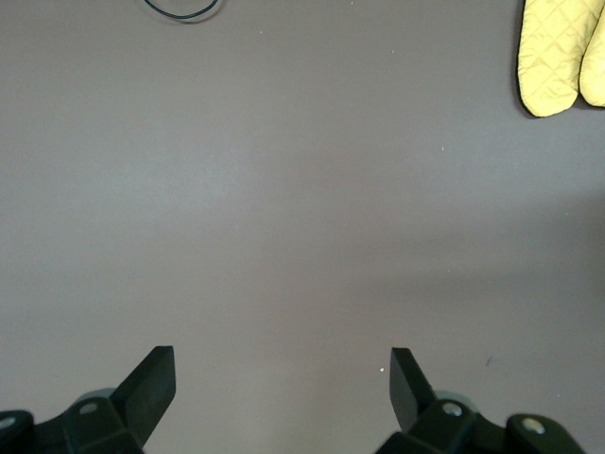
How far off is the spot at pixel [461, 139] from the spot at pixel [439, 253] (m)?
Approximately 0.196 m.
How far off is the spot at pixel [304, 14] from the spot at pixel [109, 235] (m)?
Approximately 0.494 m.
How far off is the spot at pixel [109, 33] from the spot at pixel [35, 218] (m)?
Approximately 0.335 m.
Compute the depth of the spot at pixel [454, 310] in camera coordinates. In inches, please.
Approximately 24.9 in.
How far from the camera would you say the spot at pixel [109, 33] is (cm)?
Approximately 59.9 cm.
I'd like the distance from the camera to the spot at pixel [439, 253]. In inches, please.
Approximately 24.6 in.
